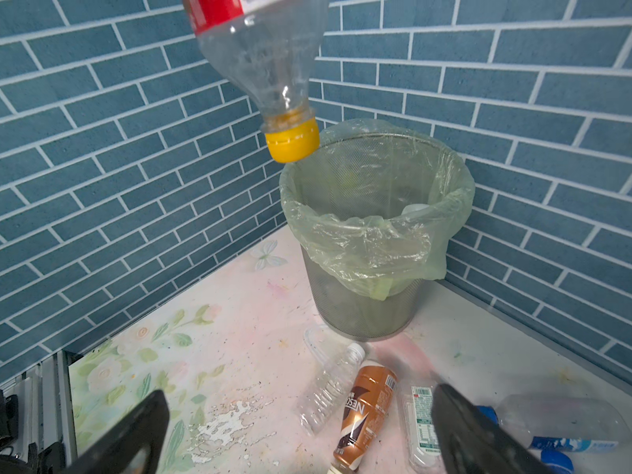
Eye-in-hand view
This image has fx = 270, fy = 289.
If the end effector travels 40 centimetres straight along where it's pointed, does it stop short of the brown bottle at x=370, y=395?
No

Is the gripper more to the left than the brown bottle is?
Yes

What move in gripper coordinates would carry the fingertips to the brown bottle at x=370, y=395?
Right: 11.2 centimetres / down: 27.2 centimetres / forward: 19.9 centimetres

